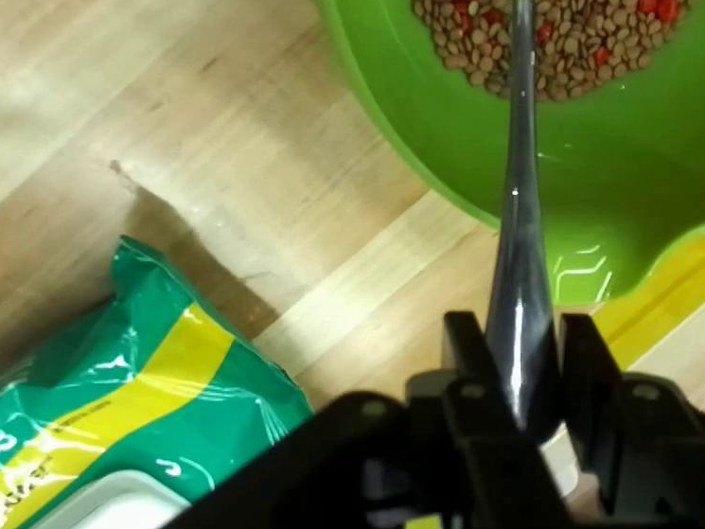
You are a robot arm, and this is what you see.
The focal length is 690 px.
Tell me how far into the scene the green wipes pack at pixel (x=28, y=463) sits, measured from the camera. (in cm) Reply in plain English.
Approximately 25.1 centimeters.
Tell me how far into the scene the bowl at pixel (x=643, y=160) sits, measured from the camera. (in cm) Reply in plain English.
Approximately 24.4 centimeters.
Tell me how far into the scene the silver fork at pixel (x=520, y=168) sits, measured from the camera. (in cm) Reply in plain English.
Approximately 16.4 centimeters.
